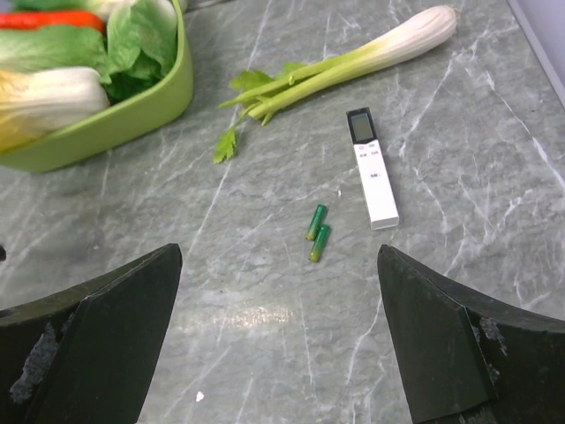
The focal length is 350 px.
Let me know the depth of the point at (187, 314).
39.1 centimetres

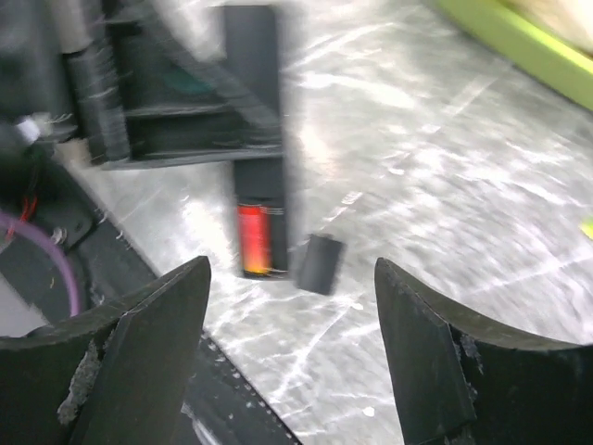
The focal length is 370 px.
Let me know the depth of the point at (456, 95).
36.9 centimetres

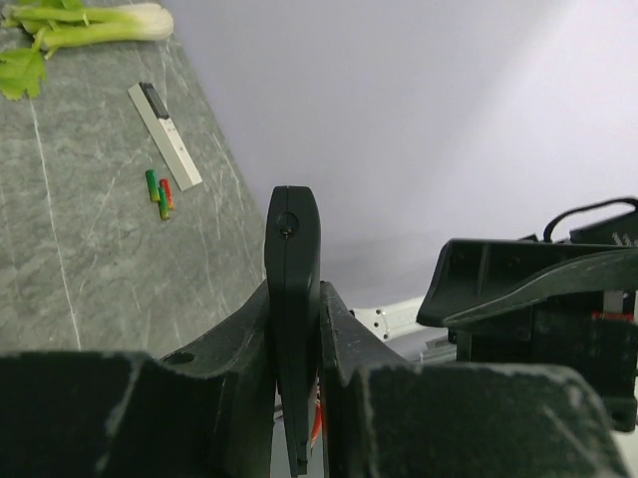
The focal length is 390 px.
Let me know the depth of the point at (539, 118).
68.5 centimetres

